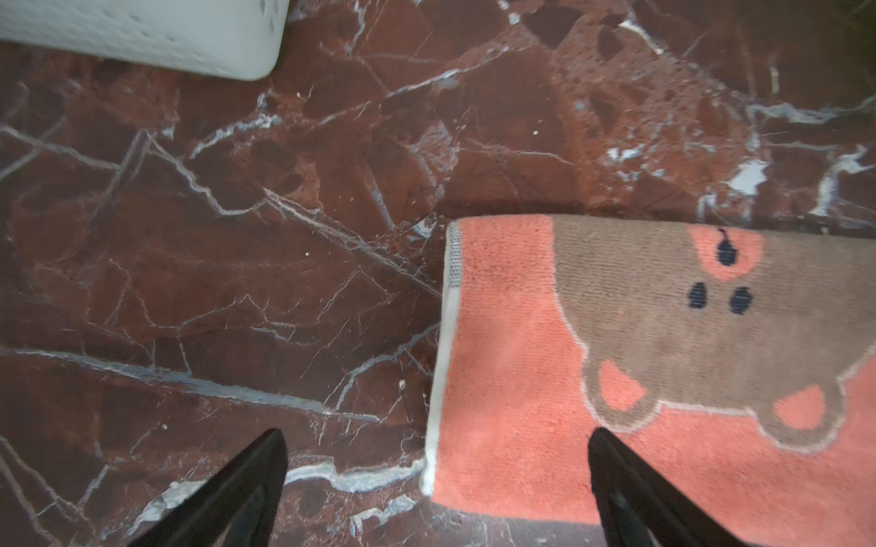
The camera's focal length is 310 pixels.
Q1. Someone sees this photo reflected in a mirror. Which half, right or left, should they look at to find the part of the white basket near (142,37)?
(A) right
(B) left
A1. A

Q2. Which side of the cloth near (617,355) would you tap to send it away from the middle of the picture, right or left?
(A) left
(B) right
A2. A

